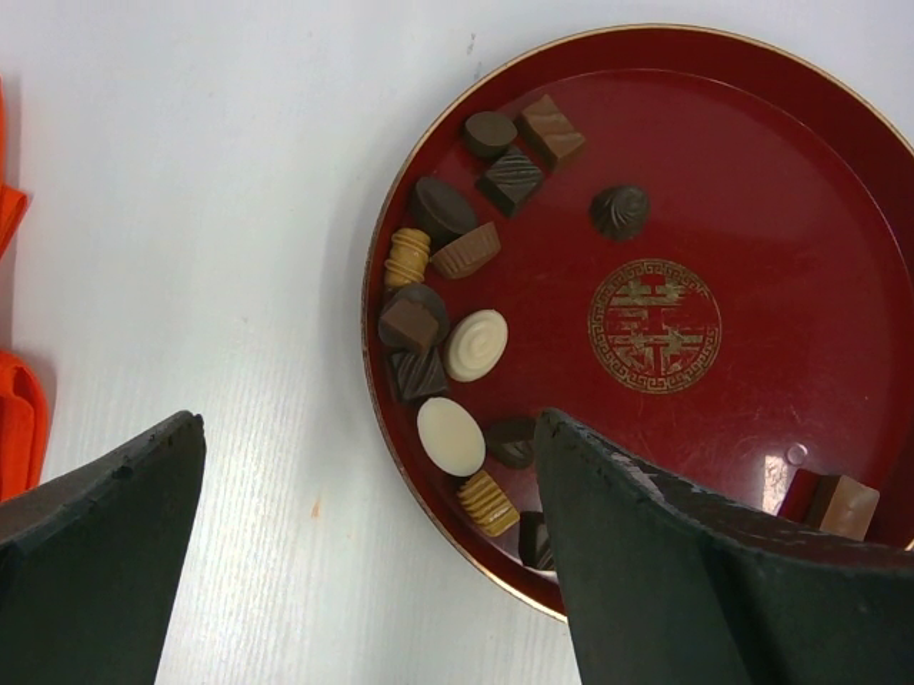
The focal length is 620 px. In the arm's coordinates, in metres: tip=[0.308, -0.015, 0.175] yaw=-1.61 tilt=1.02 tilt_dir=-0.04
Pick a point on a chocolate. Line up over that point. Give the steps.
Chocolate: at (510, 179)
Spot straight below the gripper: (370, 426)
Offset right in the picture: about 0.071 m
Offset up in the picture: about 0.123 m
Picture right, in the arm's axes = (cos(yaw), sin(yaw)) = (cos(-1.61), sin(-1.61)) = (-0.039, -0.999)
Picture up, in the arm's axes = (-sin(yaw), cos(yaw)) = (0.999, -0.039)
Move = offset right * picture right + offset up * picture up = 0.071 * (-0.039, -0.999) + 0.123 * (0.999, -0.039) = (0.120, -0.076) m
Goal = tip + move = (0.308, -0.015) + (0.120, -0.076) = (0.428, -0.091) m
Length of the move = sqrt(0.120^2 + (-0.076)^2) = 0.142 m
Lined up before moving (within 0.02 m)? 0.142 >= 0.02, so no
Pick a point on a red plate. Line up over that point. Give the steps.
Red plate: at (800, 241)
Spot straight below the gripper: (370, 426)
Offset right in the picture: about 0.227 m
Offset up in the picture: about 0.096 m
Picture right, in the arm's axes = (cos(yaw), sin(yaw)) = (cos(-1.61), sin(-1.61)) = (-0.039, -0.999)
Picture up, in the arm's axes = (-sin(yaw), cos(yaw)) = (0.999, -0.039)
Move = offset right * picture right + offset up * picture up = 0.227 * (-0.039, -0.999) + 0.096 * (0.999, -0.039) = (0.087, -0.231) m
Goal = tip + move = (0.308, -0.015) + (0.087, -0.231) = (0.395, -0.246) m
Length of the move = sqrt(0.087^2 + (-0.231)^2) = 0.247 m
Lined up before moving (within 0.02 m)? 0.247 >= 0.02, so no
